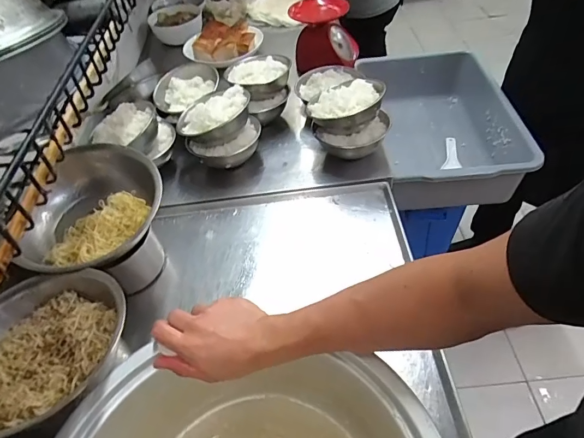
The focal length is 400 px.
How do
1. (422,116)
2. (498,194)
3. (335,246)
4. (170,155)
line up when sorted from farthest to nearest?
(422,116) > (498,194) > (170,155) > (335,246)

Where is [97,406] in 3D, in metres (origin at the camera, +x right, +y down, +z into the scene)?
(-0.228, 0.221, 0.471)

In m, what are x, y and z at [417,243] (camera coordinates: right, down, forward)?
(0.388, 0.077, 1.242)

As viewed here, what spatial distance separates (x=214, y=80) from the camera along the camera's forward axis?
1035 millimetres

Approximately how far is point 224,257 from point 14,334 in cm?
35.7

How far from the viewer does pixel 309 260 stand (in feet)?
2.589

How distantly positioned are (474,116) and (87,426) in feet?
4.256

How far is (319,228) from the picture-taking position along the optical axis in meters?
0.819

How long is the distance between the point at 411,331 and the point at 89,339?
42.2 centimetres

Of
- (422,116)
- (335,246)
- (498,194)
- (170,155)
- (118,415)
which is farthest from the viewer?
(422,116)

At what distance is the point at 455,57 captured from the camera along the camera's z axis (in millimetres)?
1338

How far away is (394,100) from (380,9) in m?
0.526

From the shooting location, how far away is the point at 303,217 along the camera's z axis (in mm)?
835

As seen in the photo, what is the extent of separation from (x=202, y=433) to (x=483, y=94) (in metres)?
1.226

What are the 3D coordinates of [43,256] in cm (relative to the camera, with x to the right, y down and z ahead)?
(-41.4, 6.2, 66.8)

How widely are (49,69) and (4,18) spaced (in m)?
0.088

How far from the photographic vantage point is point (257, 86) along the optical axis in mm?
946

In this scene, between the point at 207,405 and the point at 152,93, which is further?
the point at 152,93

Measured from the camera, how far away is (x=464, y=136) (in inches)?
50.97

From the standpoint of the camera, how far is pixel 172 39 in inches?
55.78

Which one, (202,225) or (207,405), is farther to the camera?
(202,225)

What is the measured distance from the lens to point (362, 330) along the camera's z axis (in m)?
0.432
